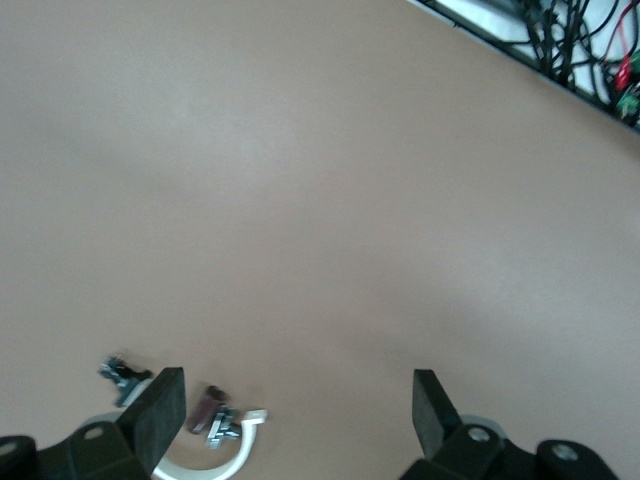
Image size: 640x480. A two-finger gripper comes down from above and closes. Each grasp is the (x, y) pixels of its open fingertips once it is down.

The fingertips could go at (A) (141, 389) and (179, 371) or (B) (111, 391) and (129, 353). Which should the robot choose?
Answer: B

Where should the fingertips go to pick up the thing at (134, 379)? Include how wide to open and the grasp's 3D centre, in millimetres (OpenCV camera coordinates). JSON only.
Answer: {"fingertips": [[100, 355], [142, 395]], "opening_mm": 80, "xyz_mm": [-280, 182, 534]}

